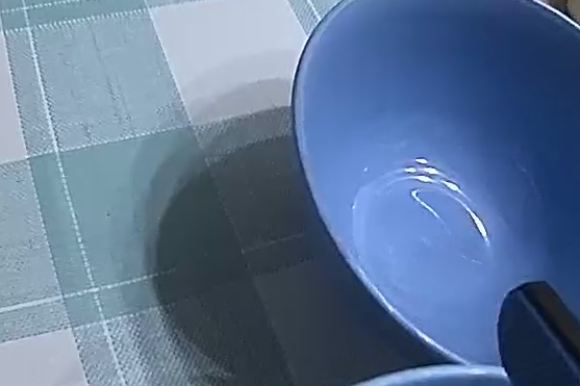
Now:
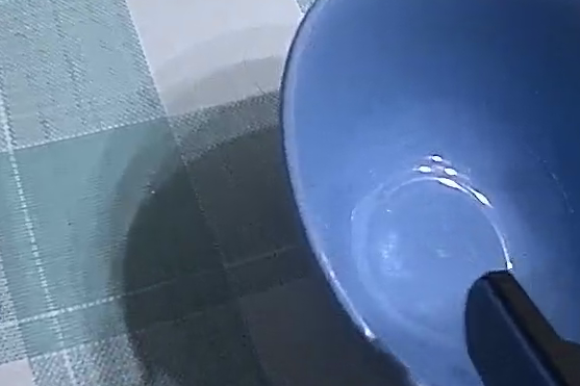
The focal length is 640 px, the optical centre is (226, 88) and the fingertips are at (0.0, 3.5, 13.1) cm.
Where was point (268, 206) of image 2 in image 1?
[280, 201]
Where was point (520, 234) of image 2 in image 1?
[501, 230]
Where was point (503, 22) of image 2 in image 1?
[488, 47]
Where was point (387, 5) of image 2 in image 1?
[375, 26]
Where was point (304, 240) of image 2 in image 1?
[316, 228]
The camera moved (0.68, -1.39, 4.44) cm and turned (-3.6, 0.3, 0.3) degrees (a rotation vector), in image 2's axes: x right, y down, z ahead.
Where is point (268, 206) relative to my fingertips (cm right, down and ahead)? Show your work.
Same point in image 1: (280, 201)
Lens distortion: small
Without the rotation = (280, 201) rotated by (3.6, -0.3, -0.3) degrees = (277, 160)
Shift in y = 160 - 206 = -46 px
Pixels from centre = 160 - 88 = 72 px
Depth = (focal length * move down - pixels from centre * move ahead) / shift = (640 * (-1.39) - 72 * 4.44) / (-46) = (-889.6 - 319.68) / (-46) = -1209.28 / (-46) = 26.3 cm
Right of the camera = (x - centre x) * depth / focal length = (268 - 226) * 26.3 / 640 = 1.7 cm
Down from the camera = (y - centre y) * depth / focal length = (206 - 88) * 26.3 / 640 = 4.8 cm
Offset = (right, down, depth) - fingertips = (1.7, 4.8, 26.3) - (0.0, 3.5, 13.1) = (1.7, 1.3, 13.2) cm
Between the fingers? no
